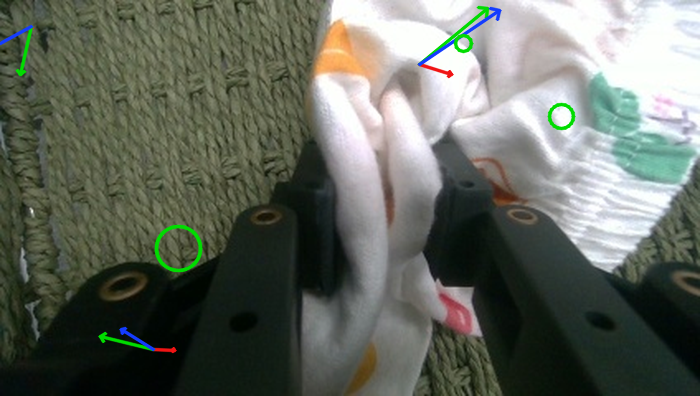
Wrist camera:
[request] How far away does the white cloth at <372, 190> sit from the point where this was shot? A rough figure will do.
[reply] about 3 inches
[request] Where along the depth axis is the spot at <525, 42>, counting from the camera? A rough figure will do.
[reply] about 4 inches
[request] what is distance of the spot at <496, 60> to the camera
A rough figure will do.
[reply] about 4 inches
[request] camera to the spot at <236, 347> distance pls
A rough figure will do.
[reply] about 2 inches
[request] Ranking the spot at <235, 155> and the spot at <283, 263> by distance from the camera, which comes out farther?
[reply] the spot at <235, 155>
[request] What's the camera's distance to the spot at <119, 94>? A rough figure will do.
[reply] about 4 inches
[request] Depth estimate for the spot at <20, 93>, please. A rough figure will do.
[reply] about 4 inches
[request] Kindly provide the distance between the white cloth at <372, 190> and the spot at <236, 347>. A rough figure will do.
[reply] about 2 inches
